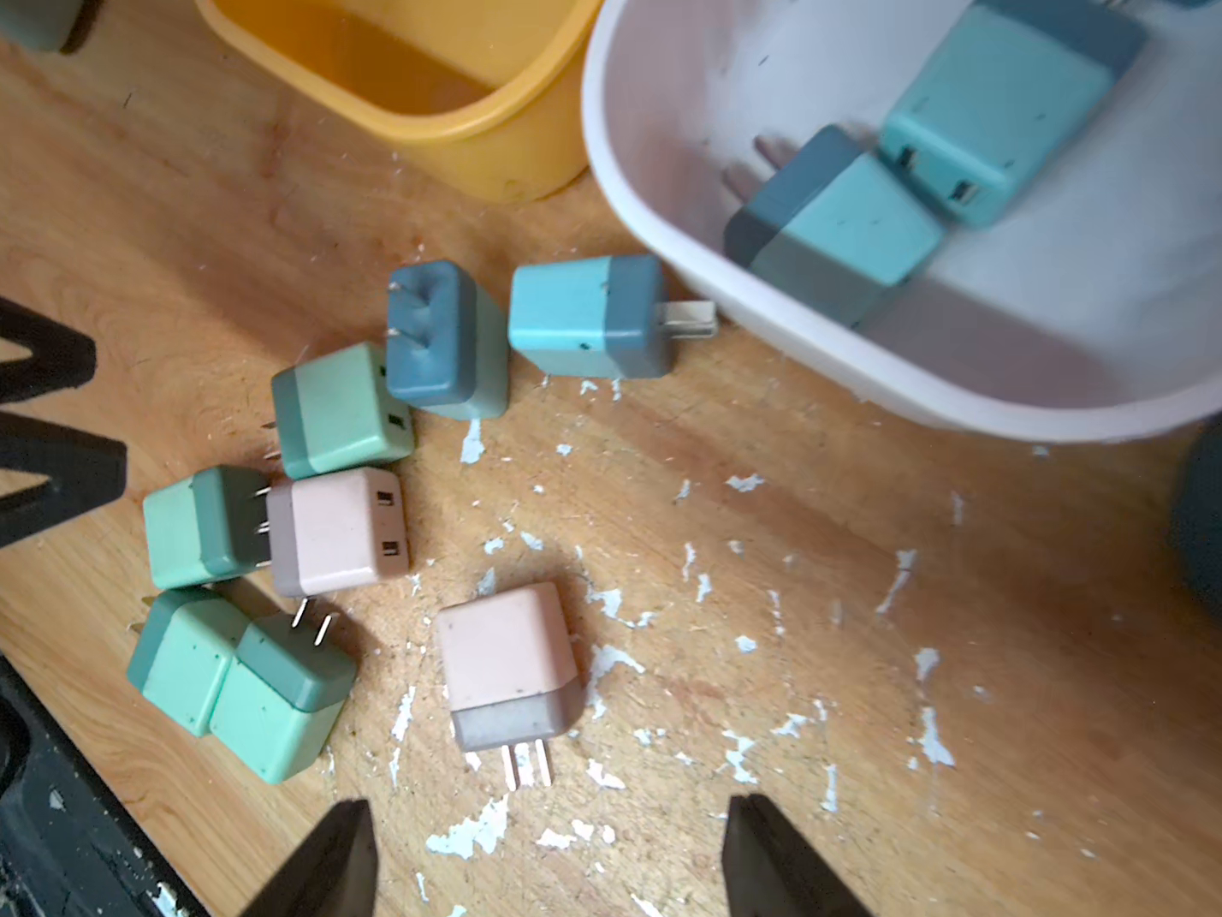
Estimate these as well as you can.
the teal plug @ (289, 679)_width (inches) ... 1.8
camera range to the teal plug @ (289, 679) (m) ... 0.215
